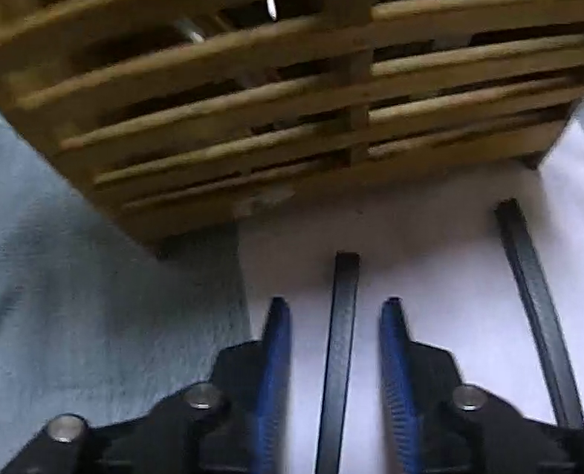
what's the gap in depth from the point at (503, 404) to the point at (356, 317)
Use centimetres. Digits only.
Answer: 5.0
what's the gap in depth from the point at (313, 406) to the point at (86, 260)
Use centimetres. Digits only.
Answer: 2.5
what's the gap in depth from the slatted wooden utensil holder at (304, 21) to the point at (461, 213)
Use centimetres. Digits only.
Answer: 6.4
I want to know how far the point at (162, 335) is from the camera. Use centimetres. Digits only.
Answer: 13.3
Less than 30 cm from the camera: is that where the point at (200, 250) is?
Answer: yep
